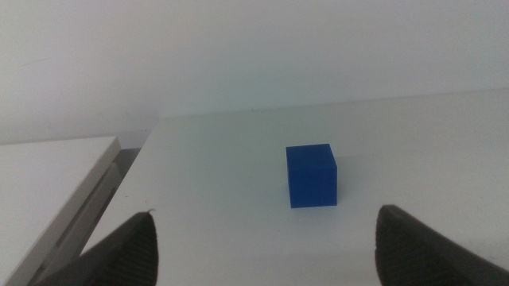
(1) How far is the blue cube from where the fingertips are in centimetres? A rough figure will do.
Solution: 27 centimetres
